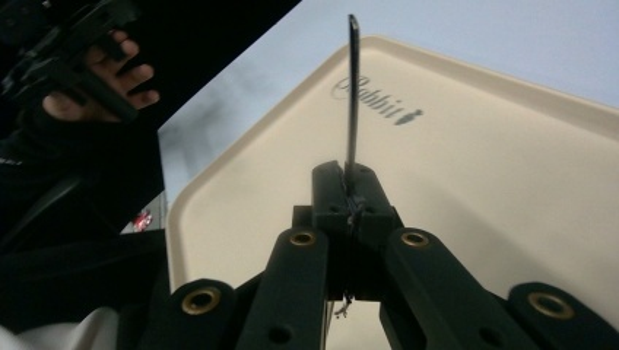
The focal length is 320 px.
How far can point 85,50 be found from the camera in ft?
1.071

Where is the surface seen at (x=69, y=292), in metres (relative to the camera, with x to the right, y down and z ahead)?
(-0.244, 0.120, 0.320)

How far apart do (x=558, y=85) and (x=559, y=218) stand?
8.6cm

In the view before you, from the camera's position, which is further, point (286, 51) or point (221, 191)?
point (286, 51)

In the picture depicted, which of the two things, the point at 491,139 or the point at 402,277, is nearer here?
the point at 402,277

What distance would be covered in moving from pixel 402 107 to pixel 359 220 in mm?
177

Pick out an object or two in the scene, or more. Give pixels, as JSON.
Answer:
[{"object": "handle", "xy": [352, 88]}]

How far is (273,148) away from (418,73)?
0.139m

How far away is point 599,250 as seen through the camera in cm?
12.7

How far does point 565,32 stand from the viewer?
197 mm

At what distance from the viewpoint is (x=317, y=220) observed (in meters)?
0.080

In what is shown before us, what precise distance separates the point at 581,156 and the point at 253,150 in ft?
0.810

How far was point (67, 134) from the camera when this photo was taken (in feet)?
1.224

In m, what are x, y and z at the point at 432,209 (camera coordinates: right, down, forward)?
(0.069, 0.019, 0.176)

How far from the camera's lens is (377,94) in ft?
0.849

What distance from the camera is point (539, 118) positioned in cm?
17.1

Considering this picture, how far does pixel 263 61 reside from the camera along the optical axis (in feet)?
1.399
